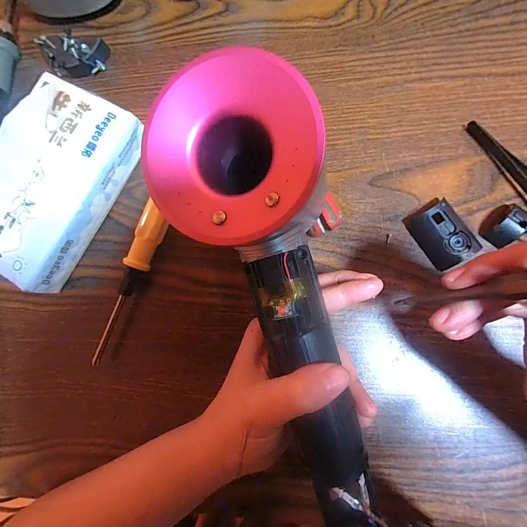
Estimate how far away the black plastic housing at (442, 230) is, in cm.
21.2
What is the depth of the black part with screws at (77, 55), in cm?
25.8
